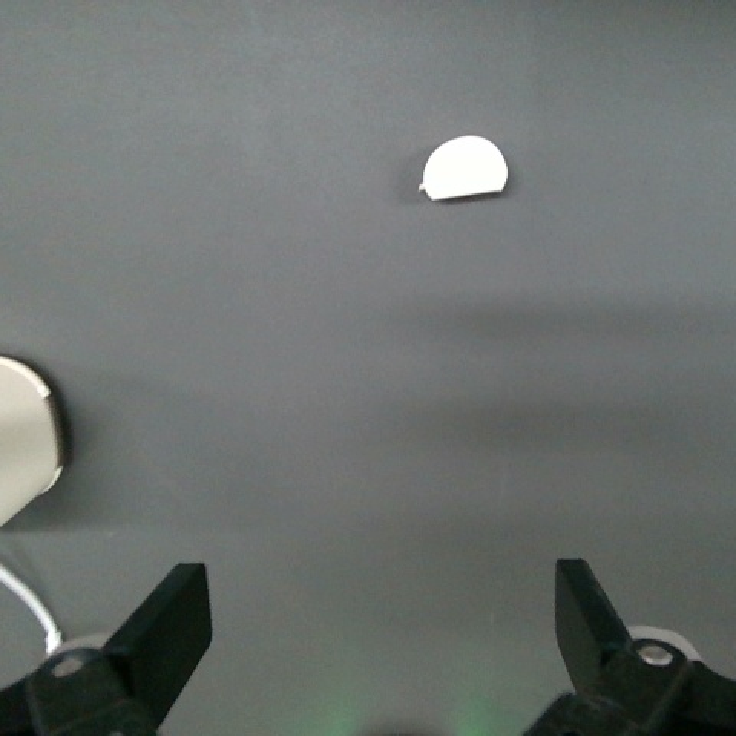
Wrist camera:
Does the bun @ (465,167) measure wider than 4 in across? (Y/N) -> N
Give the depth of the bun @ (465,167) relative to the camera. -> 18.0 in
